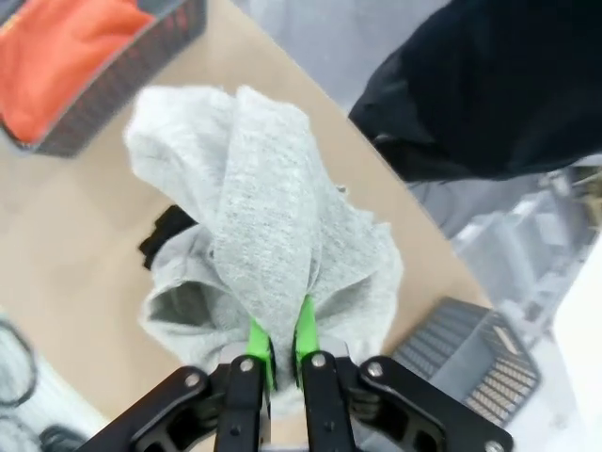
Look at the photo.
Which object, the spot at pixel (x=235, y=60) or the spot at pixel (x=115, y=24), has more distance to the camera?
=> the spot at pixel (x=235, y=60)
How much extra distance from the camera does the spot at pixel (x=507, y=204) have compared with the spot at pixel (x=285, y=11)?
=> 0.26 meters
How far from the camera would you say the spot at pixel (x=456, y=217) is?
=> 1.50 meters
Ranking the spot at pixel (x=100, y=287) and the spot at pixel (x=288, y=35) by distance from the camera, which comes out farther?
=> the spot at pixel (x=288, y=35)
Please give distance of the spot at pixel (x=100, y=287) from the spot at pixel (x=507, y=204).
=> 1.78 meters
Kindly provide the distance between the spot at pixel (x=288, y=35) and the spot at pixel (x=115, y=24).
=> 1.20 meters
